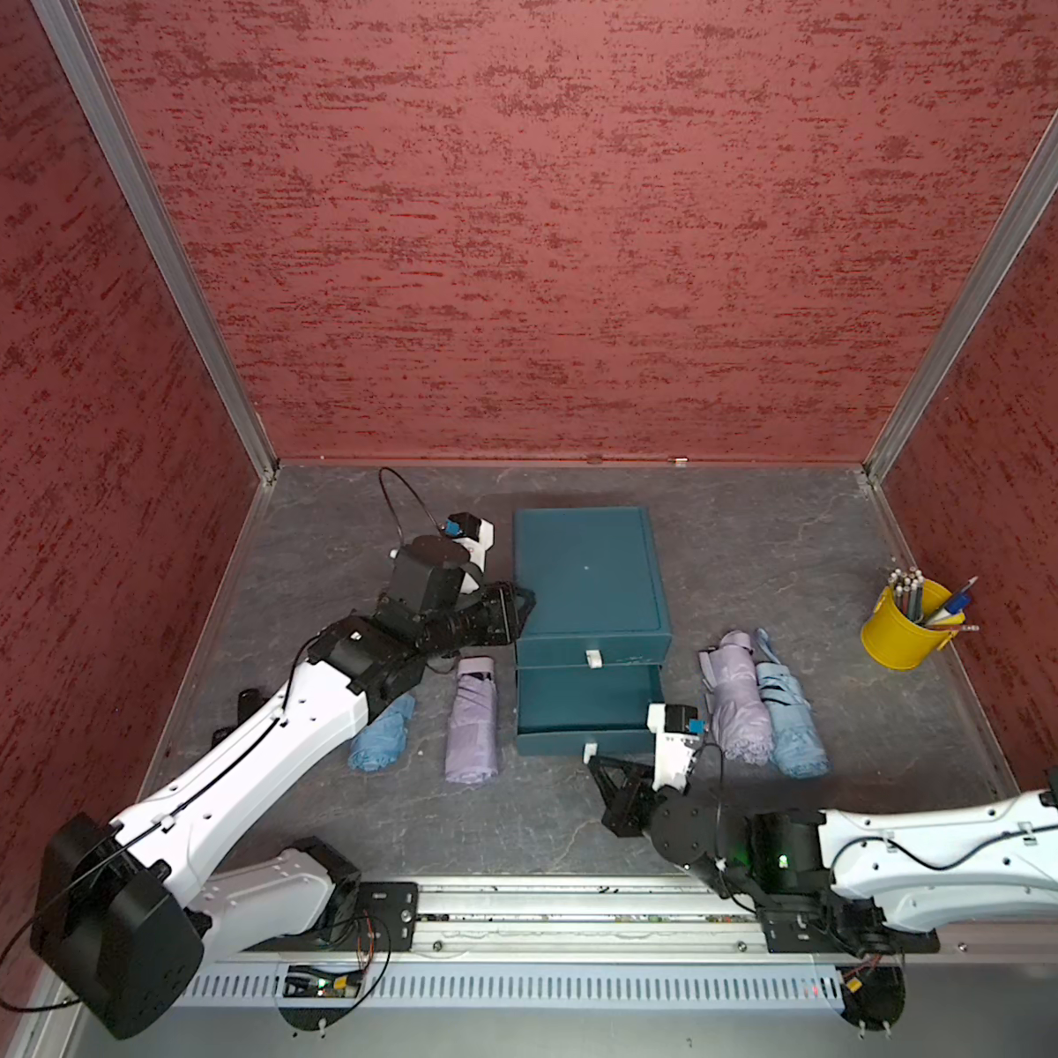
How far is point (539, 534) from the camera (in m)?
0.842
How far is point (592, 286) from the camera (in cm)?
97.8
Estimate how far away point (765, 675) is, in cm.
92.1
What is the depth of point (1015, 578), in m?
0.912
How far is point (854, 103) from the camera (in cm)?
78.8
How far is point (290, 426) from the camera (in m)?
1.202
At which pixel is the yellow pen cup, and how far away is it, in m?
(897, 640), 0.921 m
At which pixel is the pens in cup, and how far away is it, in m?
(909, 584), 0.855 m
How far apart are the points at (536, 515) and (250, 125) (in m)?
0.616
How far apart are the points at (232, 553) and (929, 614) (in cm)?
115.3
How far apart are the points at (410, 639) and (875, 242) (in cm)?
86.8
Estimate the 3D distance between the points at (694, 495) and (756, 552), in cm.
16.0
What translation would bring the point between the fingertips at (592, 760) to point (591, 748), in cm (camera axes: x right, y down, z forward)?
-0.1, -0.9, 1.3
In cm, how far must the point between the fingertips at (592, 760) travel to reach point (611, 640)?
14.3
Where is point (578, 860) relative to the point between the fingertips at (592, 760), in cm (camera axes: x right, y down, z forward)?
-1.4, 14.1, 4.3
